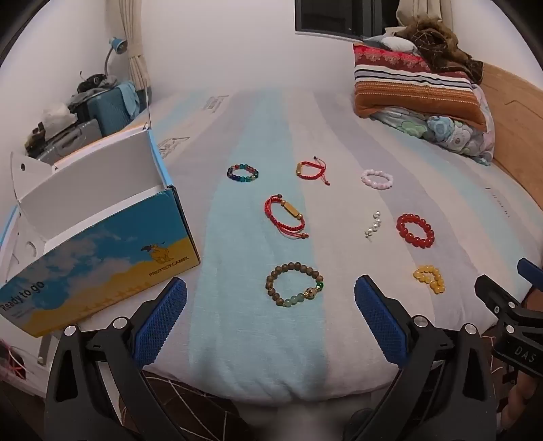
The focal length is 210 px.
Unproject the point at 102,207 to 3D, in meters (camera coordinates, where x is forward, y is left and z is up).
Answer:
(0.316, 0.333, 0.030)

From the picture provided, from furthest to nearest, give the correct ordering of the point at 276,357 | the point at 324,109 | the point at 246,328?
the point at 324,109 > the point at 246,328 > the point at 276,357

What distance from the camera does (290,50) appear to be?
906mm

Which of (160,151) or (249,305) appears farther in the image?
(160,151)

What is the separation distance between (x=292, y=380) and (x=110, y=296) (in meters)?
0.22

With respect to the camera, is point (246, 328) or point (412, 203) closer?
point (246, 328)

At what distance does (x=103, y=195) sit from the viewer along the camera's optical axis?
12.07 inches

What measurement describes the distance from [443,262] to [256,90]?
122.4cm

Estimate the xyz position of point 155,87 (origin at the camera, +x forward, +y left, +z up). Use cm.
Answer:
(103.0, 76.6, 90.9)

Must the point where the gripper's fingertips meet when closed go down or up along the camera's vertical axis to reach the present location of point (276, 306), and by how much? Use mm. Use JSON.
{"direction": "down", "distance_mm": 54}

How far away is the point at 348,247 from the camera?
0.27m

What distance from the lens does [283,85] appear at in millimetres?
1070

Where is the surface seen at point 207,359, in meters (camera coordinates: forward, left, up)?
(0.169, 0.063, -0.137)

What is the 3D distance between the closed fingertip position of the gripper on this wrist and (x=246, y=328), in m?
0.10

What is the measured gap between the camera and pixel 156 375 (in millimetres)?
159

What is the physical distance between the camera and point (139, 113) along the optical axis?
39.28 inches

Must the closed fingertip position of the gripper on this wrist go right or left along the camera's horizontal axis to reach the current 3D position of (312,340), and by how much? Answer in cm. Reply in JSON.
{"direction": "right", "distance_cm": 4.2}

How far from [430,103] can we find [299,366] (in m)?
1.00

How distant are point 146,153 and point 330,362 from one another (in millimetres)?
420

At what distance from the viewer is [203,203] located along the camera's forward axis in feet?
1.09

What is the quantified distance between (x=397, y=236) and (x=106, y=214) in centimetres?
50.9

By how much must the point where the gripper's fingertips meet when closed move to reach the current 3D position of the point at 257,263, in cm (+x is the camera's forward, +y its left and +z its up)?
(11.9, 1.4, -1.4)

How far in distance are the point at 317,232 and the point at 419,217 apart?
7.80 inches

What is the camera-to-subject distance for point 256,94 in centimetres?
100.9

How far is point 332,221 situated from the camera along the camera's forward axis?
299 mm

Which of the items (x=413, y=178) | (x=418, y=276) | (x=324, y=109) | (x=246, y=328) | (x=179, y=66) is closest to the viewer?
(x=246, y=328)
